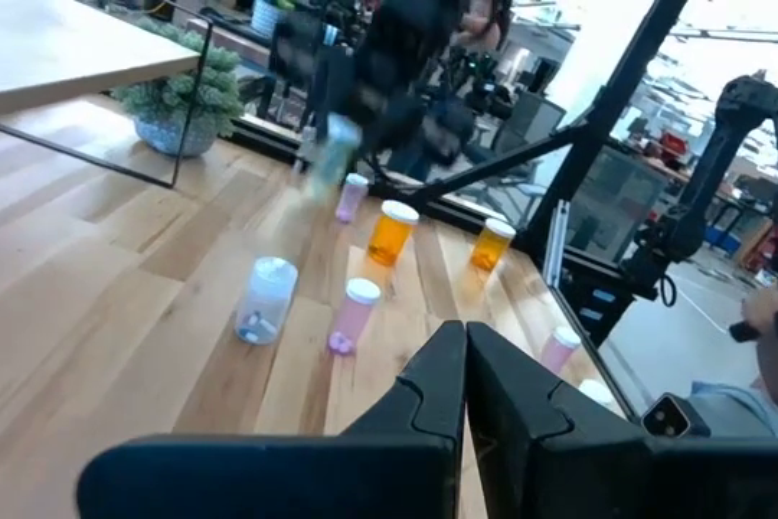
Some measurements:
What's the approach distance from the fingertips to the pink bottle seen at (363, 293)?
Approximately 24.8cm.
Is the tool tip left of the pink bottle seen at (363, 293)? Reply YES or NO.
NO.
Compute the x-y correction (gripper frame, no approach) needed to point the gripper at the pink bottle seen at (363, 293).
Left: 6.4cm, down: 9.5cm.
